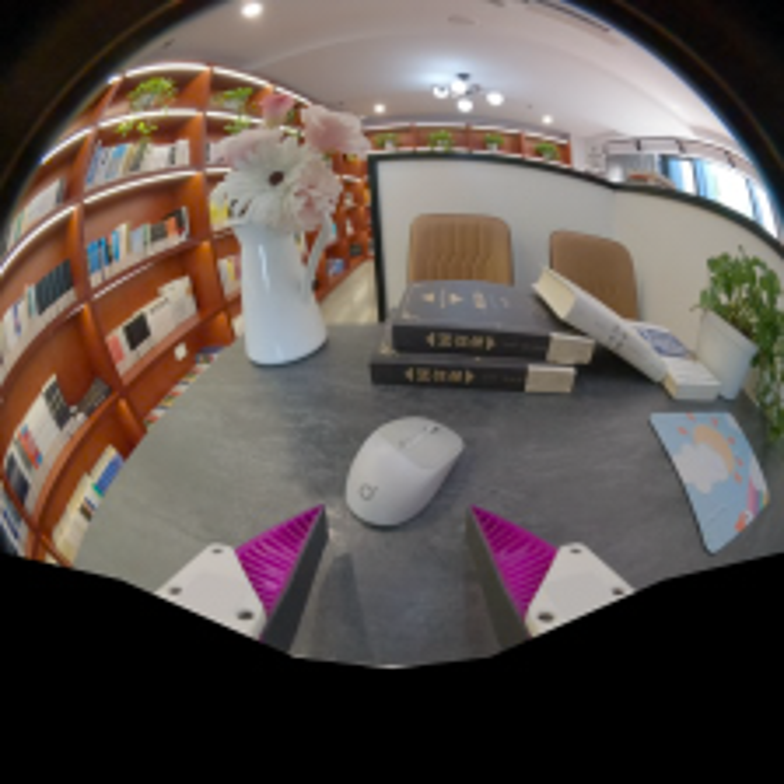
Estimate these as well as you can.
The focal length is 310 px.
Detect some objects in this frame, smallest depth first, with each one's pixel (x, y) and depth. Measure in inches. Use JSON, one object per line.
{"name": "white computer mouse", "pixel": [404, 463], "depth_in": 8.2}
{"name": "thick dark book", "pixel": [390, 365], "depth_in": 13.2}
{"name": "thick dark book", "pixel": [432, 316], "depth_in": 13.3}
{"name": "white pitcher vase", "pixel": [285, 323], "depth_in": 15.1}
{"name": "brown leather chair", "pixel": [603, 267], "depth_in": 31.2}
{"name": "brown leather chair", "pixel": [442, 246], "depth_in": 43.1}
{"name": "potted green plant", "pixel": [491, 141], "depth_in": 122.4}
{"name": "potted green plant", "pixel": [439, 141], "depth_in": 124.5}
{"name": "potted green plant", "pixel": [386, 141], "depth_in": 128.4}

